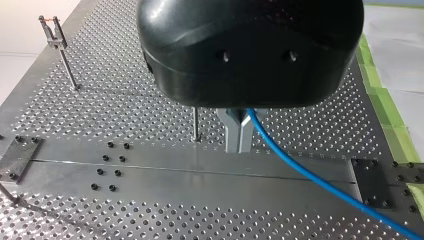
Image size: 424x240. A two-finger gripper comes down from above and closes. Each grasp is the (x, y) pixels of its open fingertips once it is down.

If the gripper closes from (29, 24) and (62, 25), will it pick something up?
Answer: No

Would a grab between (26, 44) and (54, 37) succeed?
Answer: No

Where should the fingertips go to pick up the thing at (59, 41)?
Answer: [[36, 29], [71, 31]]

